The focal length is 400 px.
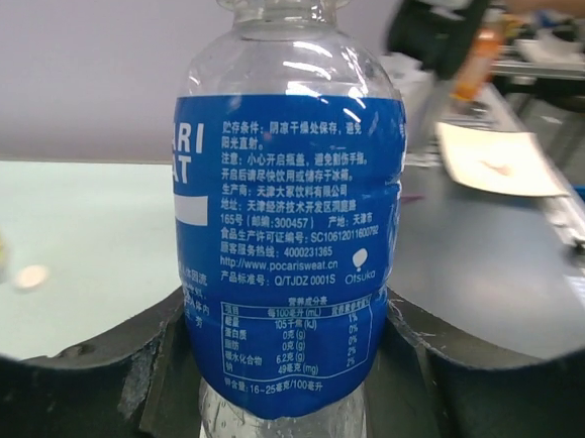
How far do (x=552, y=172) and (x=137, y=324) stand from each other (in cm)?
94.6

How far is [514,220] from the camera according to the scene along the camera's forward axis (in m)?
0.730

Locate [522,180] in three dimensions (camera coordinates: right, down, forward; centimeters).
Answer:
(46.8, -7.9, 79.9)

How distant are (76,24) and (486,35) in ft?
2.798

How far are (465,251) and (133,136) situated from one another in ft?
2.157

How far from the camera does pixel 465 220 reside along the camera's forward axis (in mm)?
719

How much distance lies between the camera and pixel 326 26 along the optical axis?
9.4 centimetres

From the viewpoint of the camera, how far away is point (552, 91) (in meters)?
1.413

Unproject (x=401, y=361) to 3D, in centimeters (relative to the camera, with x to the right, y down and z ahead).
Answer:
(2.5, 3.3, 9.0)

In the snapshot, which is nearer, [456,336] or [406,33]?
[456,336]

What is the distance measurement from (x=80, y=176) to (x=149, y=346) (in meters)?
0.741

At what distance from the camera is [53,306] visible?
531 millimetres

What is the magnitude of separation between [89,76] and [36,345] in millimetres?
462

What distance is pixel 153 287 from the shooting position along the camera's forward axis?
565 millimetres

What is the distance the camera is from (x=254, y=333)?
0.283ft

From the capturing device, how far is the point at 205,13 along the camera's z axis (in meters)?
0.634

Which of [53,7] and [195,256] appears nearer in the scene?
[195,256]

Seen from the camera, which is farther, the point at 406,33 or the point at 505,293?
the point at 505,293

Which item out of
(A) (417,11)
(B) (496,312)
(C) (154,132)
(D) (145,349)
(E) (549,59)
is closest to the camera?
(D) (145,349)

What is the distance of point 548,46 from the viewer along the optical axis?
1.167m

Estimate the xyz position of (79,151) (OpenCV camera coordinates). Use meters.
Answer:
(-0.435, -0.137, 0.804)

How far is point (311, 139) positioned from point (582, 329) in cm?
67.9

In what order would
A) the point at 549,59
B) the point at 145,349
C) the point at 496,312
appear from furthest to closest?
the point at 549,59 > the point at 496,312 > the point at 145,349
